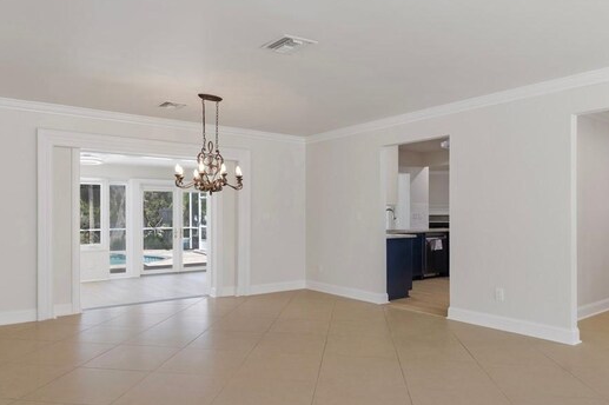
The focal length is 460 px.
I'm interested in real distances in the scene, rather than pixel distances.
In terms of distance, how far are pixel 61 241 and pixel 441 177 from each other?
26.0ft

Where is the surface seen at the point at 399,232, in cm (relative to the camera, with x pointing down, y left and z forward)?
(55, -174, 846)

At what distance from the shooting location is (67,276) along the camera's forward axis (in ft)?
18.0

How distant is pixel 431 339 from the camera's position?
14.8 ft

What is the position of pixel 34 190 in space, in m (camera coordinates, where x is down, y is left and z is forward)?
(-0.14, 3.09, 5.08)

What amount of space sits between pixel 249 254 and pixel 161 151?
6.48ft

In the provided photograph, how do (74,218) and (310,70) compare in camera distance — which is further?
(74,218)

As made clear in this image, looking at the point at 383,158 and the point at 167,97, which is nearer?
the point at 167,97

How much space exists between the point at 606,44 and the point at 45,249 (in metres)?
5.70

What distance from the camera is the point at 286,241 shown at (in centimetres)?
729

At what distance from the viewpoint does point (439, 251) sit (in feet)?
29.1

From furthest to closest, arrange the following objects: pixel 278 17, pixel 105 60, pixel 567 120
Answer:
pixel 567 120 → pixel 105 60 → pixel 278 17

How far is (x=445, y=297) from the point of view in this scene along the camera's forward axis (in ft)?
22.4

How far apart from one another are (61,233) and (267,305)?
2.75 m

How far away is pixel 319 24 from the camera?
3.06 m

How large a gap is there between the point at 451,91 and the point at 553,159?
1.17m

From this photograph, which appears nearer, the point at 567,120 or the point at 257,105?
the point at 567,120

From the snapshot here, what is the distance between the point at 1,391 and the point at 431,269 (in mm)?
7228

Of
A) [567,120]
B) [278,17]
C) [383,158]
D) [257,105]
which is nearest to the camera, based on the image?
[278,17]

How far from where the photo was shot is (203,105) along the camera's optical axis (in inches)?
207

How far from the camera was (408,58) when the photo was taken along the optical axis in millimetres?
3781

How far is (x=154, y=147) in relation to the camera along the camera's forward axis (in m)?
5.99

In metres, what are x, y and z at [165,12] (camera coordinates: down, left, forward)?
(-1.18, 0.87, 2.84)
